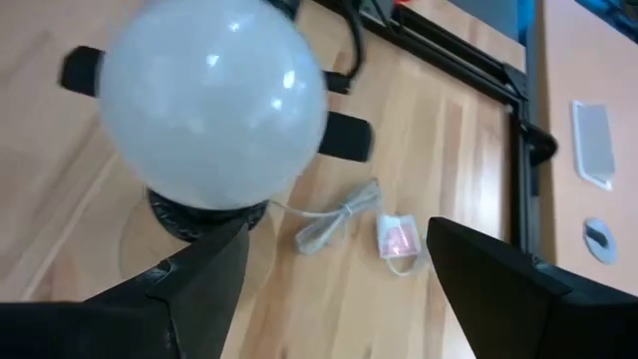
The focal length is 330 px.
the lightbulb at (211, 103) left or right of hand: left
